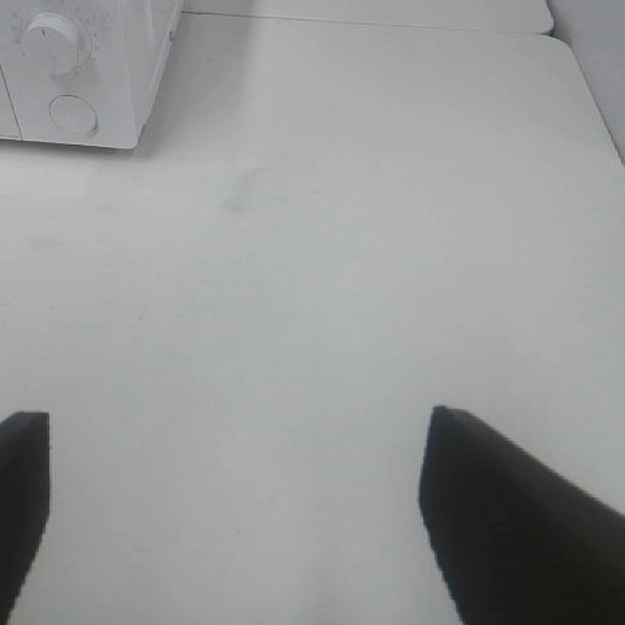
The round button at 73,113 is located 42.5 cm from the end effector's fingertips.
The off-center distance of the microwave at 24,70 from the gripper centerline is 14.4 cm to the left.
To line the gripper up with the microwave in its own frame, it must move 5.1 cm up.
